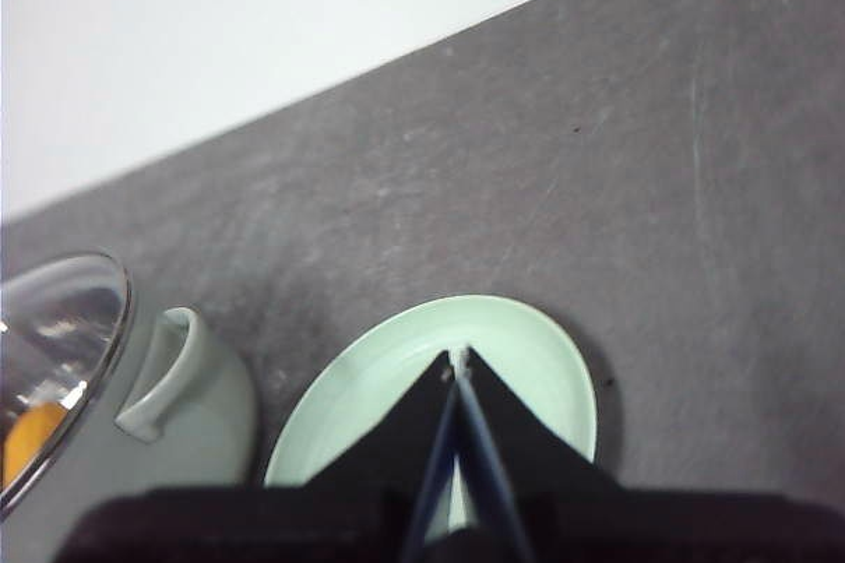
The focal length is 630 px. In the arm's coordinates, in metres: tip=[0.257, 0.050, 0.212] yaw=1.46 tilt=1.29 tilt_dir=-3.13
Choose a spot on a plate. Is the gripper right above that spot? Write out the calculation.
Plate: pixel (538, 358)
Going straight down, the gripper lands: below the picture
Error right in the picture ≈ -0.022 m
Error up in the picture ≈ 0.158 m
Picture right, in the arm's axes = (cos(yaw), sin(yaw)) = (cos(1.46), sin(1.46)) = (0.111, 0.994)
Picture up, in the arm's axes = (-sin(yaw), cos(yaw)) = (-0.994, 0.111)
Move = error right × picture right + error up × picture up = -0.022 × (0.111, 0.994) + 0.158 × (-0.994, 0.111) = (-0.159, -0.004) m
New position = tip + move = (0.257, 0.050) + (-0.159, -0.004) = (0.098, 0.046) m
Distance to move = √((-0.159)² + (-0.004)²) = 0.159 m
Lined up (within 0.02 m)? 0.159 ≥ 0.02, so no
